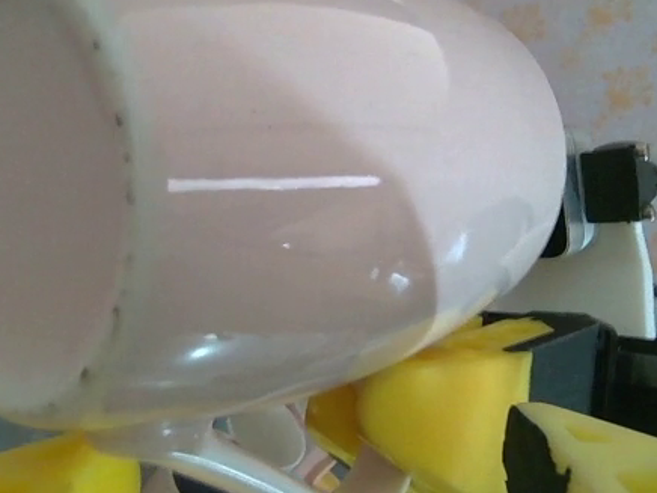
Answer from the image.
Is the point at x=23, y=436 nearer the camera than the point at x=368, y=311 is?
Nope.
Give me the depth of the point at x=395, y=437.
About 12 cm.
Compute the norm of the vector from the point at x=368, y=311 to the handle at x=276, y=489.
About 4 cm.
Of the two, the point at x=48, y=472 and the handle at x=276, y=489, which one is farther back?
The handle at x=276, y=489.
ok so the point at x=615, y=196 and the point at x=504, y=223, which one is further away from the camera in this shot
The point at x=615, y=196.
